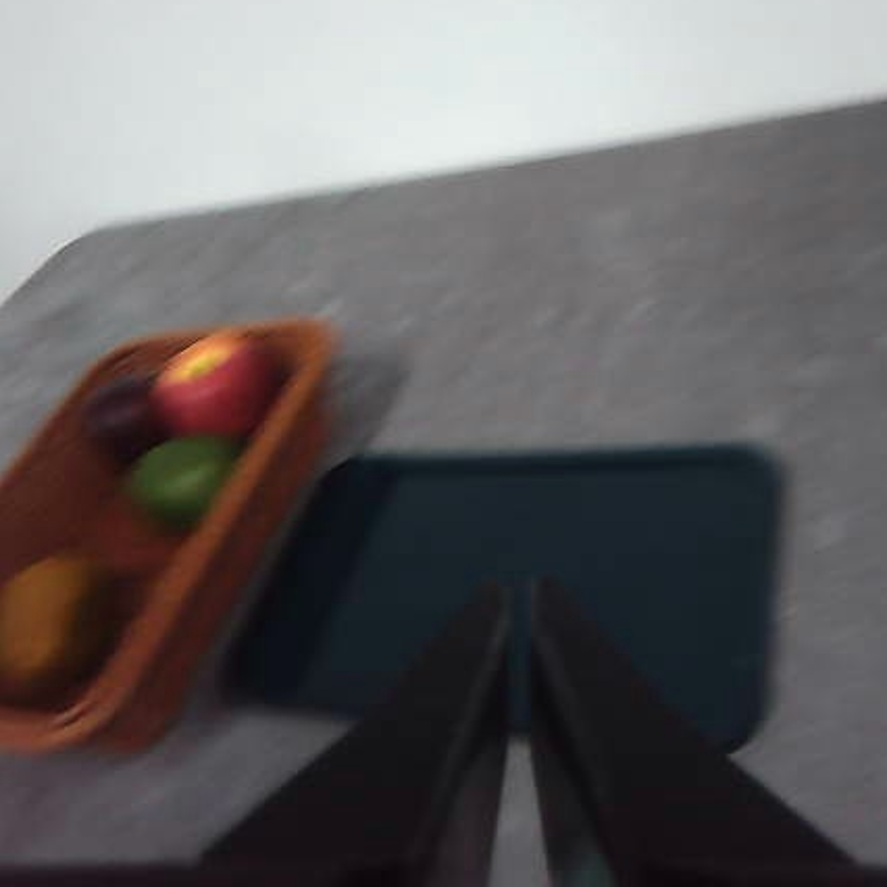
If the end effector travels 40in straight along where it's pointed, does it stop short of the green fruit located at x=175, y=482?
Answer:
No.
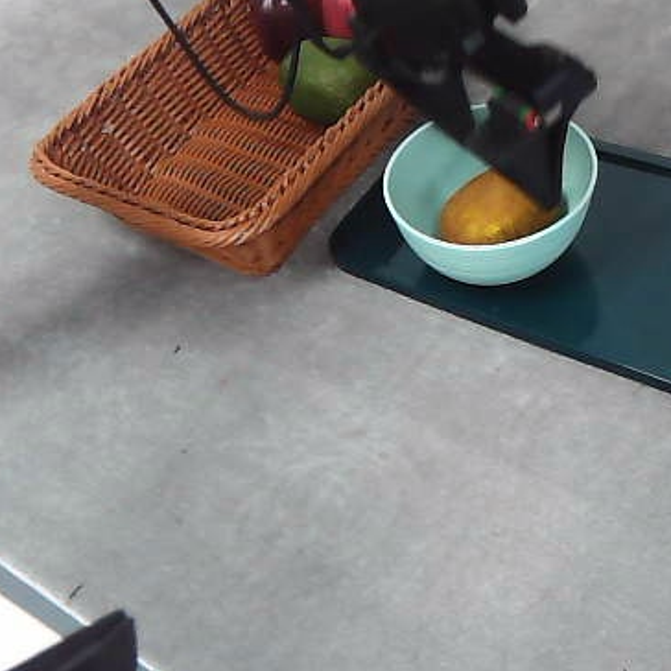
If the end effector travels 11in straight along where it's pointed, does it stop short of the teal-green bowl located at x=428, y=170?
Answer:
Yes.
